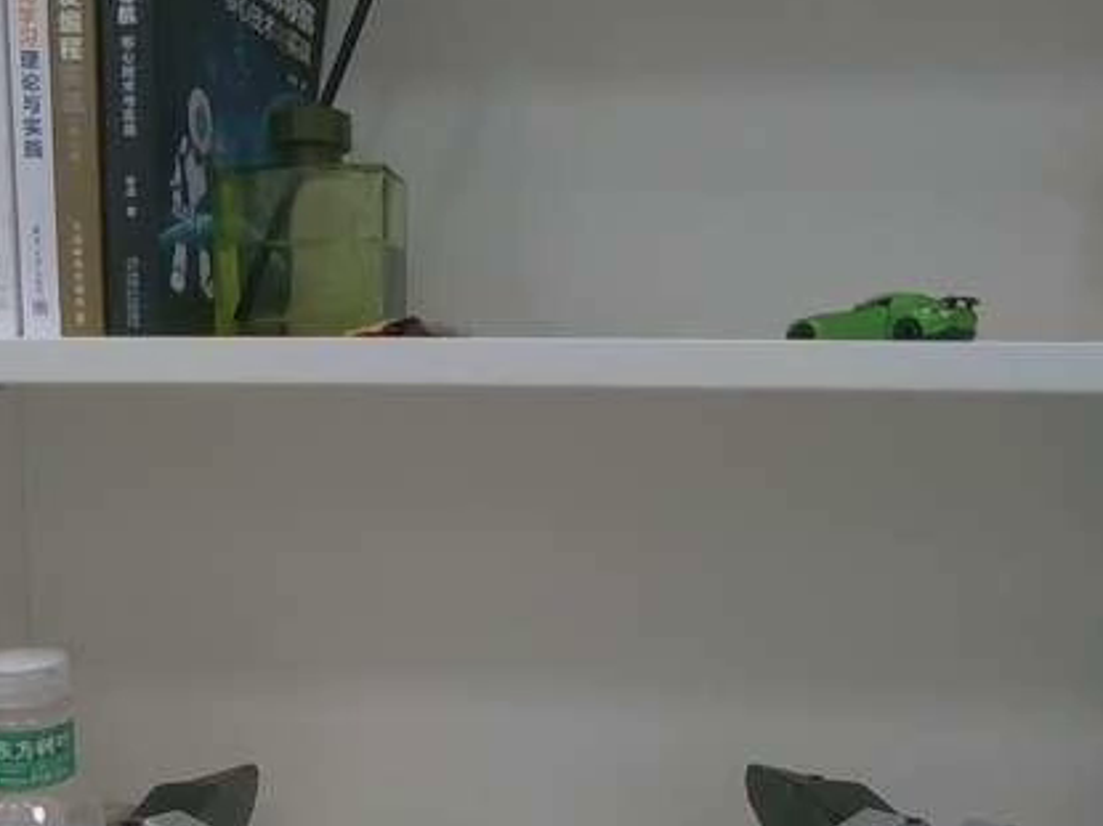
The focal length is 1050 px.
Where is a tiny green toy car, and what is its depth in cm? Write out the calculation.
Location: (904, 317)
Edge pixels: (819, 316), (976, 316)
Size in the image = 976 − 819 = 157 px
Real size ≈ 6.5 cm
Distance = focal length × real size / size in the image = 1050 × 6.5 / 157 = 43.5 cm
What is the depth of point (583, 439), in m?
0.64
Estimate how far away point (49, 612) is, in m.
0.69
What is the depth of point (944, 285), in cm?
61.1
